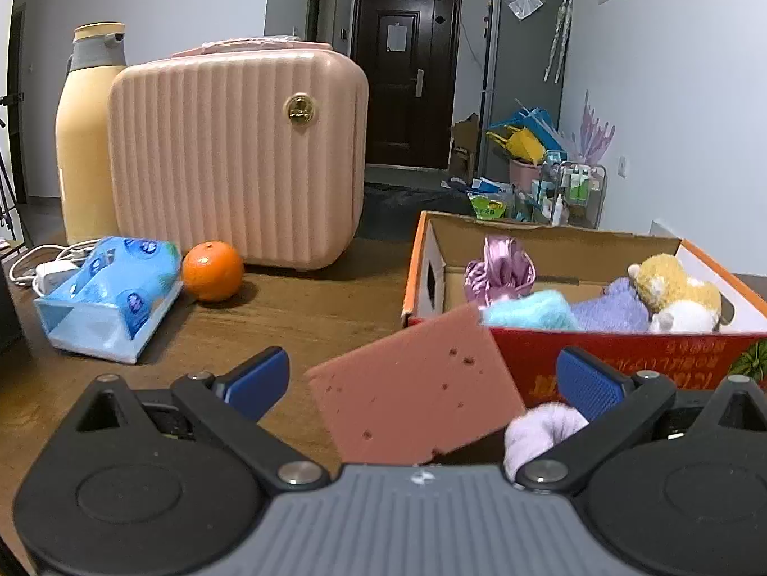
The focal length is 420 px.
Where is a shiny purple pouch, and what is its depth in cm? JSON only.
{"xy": [500, 268], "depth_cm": 38.3}
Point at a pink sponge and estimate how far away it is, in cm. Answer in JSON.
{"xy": [421, 400], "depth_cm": 20.9}
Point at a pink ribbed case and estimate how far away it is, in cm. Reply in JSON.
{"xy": [241, 158], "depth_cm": 39.4}
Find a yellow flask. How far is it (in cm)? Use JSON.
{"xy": [87, 136], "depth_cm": 40.0}
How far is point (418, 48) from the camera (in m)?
4.360
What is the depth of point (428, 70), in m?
4.444
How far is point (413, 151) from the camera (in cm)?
480.4
